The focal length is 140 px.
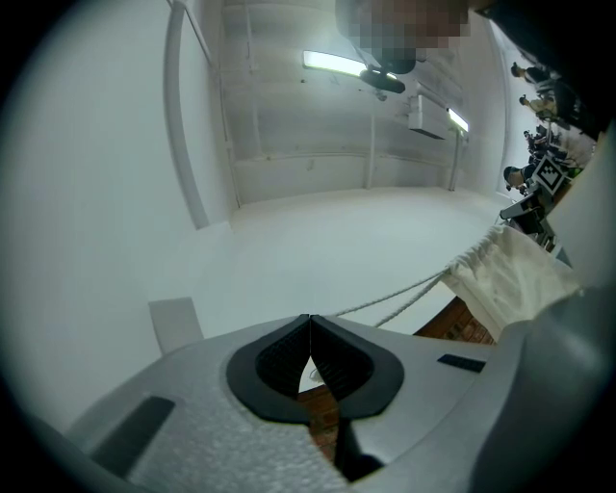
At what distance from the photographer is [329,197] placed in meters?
1.672

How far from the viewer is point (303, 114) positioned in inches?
59.60

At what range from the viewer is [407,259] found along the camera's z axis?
0.699m

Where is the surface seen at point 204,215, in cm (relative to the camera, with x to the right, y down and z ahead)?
(-54.7, -14.4, 66.7)

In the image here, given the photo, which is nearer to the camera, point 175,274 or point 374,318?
point 175,274

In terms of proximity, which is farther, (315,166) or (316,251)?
(315,166)

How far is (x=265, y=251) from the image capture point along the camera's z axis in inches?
31.98

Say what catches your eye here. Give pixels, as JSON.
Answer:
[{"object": "cord", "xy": [401, 308]}, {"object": "bag", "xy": [515, 279]}]

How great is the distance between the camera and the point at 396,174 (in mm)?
2153

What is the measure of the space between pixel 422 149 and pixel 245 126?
3.128 m

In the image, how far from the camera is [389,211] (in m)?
1.290

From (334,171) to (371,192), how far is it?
597 mm

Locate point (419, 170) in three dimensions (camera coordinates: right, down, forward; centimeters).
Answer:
(215.4, -139.5, 225.6)

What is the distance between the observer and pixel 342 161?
176.5 centimetres

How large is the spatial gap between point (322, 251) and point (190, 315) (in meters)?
0.649

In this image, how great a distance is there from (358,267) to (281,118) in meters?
1.944

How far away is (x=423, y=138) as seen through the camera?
6.641 ft

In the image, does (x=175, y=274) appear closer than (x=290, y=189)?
Yes
